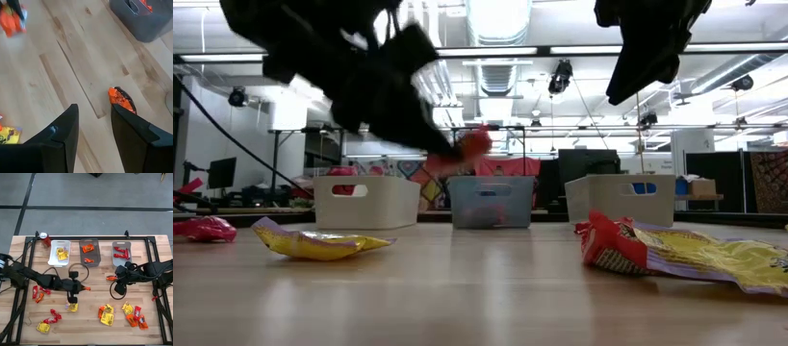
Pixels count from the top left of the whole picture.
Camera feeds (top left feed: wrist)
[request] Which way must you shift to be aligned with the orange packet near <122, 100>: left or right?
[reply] right
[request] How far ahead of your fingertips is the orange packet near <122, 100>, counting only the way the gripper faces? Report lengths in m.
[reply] ~0.131 m
